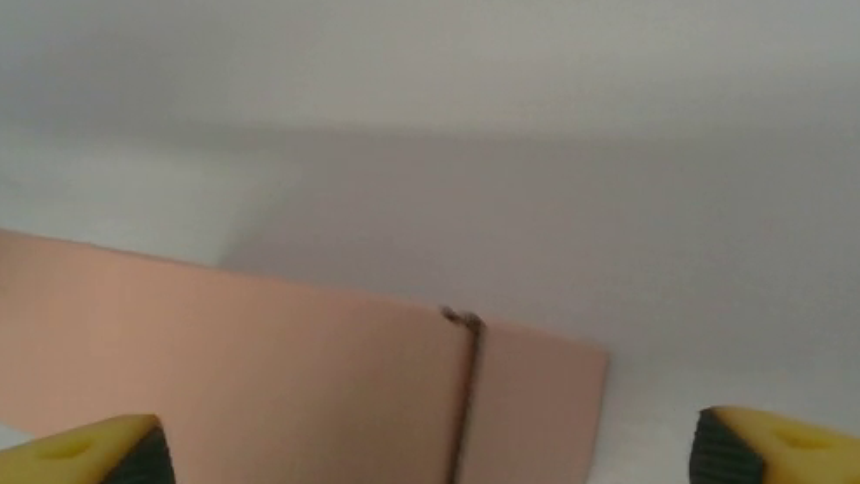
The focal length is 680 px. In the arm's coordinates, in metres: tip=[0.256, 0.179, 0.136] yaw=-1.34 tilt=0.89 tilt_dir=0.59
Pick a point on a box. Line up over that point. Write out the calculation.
Box: pixel (387, 436)
Where the gripper would land: (534, 443)
Offset right in the image ~ -0.015 m
Offset up in the image ~ 0.001 m
Image right, in the arm's axes = (cos(yaw), sin(yaw)) = (cos(-1.34), sin(-1.34)) = (0.229, -0.973)
Image up, in the arm's axes = (-sin(yaw), cos(yaw)) = (0.973, 0.229)
Move = offset right * image right + offset up * image up = -0.015 * (0.229, -0.973) + 0.001 * (0.973, 0.229) = (-0.002, 0.015) m
Target = tip + move = (0.256, 0.179) + (-0.002, 0.015) = (0.254, 0.194) m
Distance to move = sqrt((-0.002)**2 + 0.015**2) = 0.015 m
Lined up before the move (within 0.02 m)? 0.015 < 0.02, so yes
